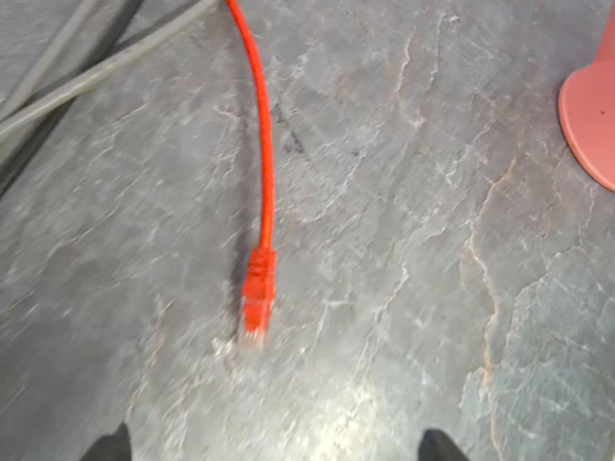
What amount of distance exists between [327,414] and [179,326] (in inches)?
3.12

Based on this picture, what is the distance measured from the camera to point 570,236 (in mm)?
319

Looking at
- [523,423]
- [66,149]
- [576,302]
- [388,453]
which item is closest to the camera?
[66,149]

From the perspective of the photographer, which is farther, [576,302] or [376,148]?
[576,302]

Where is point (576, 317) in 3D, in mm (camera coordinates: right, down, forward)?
(164, 49, 303)

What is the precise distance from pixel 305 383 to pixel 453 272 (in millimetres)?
109

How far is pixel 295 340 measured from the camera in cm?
22.2

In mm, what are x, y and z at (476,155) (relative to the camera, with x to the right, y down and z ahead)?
(107, -46, 303)

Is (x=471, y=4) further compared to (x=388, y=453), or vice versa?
(x=471, y=4)

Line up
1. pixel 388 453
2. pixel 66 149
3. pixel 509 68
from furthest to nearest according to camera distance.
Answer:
pixel 509 68 → pixel 388 453 → pixel 66 149

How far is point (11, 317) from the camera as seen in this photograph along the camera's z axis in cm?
17.5

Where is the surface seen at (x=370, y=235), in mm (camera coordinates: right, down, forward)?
(33, 2, 254)

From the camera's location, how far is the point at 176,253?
0.21m

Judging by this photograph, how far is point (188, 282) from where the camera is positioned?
8.17 inches

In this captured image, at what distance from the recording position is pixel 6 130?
181 mm

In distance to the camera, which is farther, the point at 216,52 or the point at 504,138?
the point at 504,138

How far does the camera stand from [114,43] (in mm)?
216

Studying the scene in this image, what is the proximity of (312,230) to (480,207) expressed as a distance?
0.12 metres

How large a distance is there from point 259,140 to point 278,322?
89 millimetres

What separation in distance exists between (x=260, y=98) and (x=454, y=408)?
0.18 metres

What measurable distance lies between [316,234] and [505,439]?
0.467ft

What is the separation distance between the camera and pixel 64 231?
19.0cm

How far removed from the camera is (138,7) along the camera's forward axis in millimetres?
224
